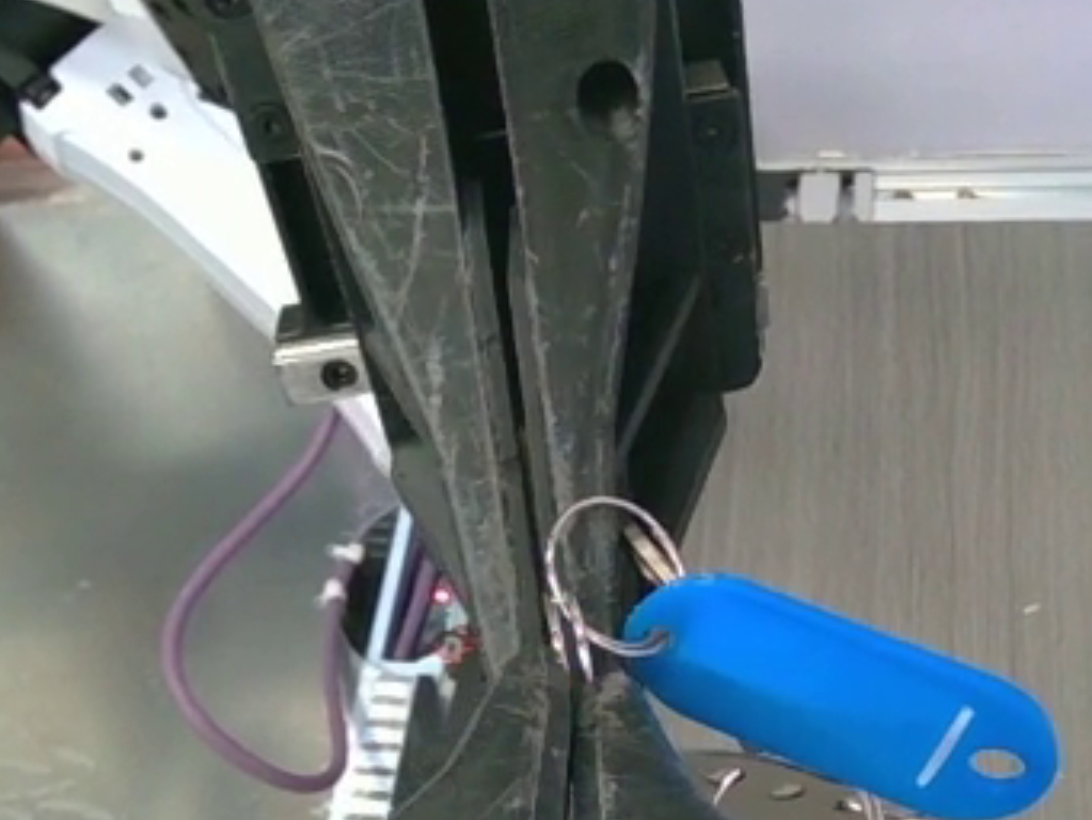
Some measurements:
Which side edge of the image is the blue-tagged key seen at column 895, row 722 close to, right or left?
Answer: right
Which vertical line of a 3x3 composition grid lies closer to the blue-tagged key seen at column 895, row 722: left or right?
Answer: right
